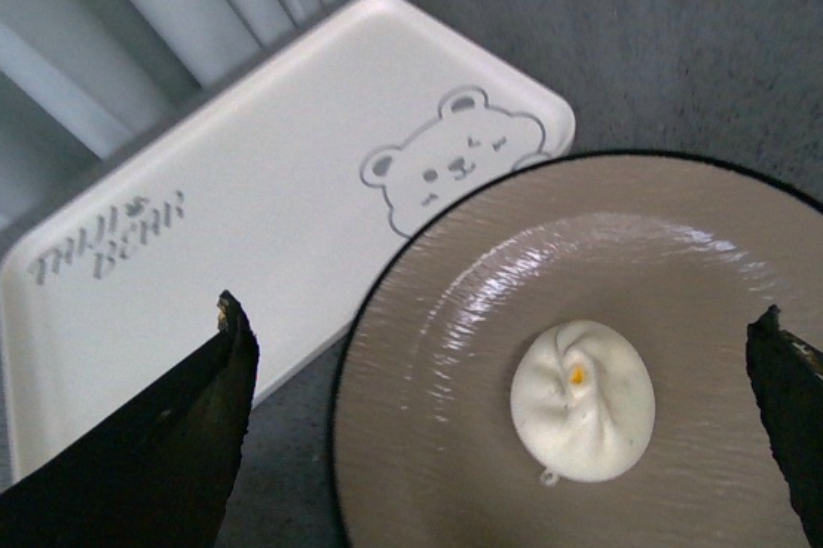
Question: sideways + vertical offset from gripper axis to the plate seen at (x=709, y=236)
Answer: 4.1 inches right, 2.4 inches down.

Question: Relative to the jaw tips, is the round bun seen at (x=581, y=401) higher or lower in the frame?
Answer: Lower.

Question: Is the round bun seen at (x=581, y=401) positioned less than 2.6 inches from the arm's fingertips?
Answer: No.

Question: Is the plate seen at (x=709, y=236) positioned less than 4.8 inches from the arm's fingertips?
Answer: No.

